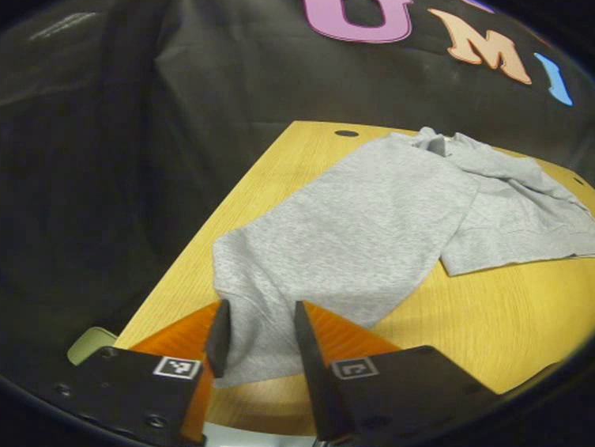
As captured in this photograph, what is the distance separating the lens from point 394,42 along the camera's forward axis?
18.07 inches

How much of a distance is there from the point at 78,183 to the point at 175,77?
39.1 centimetres

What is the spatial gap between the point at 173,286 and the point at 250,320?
0.283ft

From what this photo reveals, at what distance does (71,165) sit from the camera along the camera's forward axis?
30.8cm

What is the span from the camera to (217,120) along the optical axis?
0.621 m

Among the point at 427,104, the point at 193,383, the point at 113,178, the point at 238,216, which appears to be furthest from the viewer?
the point at 427,104

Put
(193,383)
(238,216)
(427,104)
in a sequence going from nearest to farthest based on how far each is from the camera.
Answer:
(193,383) < (238,216) < (427,104)

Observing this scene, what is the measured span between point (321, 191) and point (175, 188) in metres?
0.533

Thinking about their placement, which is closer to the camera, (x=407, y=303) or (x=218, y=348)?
(x=218, y=348)

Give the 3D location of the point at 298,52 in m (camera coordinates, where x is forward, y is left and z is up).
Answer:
(0.512, -0.019, 0.497)

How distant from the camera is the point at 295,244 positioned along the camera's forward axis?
205 mm

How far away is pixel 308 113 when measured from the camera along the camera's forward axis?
2.140ft

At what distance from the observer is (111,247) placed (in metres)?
0.473

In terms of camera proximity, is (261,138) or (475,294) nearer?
(475,294)

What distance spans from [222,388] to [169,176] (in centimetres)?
64.8

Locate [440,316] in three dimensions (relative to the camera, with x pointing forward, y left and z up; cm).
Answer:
(15.3, -10.7, -7.7)

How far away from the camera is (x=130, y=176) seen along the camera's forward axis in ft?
1.605

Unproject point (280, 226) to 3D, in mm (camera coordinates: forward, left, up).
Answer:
(220, 15, -3)

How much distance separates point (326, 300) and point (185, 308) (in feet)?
0.332

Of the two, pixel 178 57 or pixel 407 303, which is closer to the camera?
pixel 407 303

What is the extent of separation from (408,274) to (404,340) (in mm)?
60

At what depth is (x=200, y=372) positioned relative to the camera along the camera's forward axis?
65 millimetres

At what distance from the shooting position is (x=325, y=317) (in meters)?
0.121
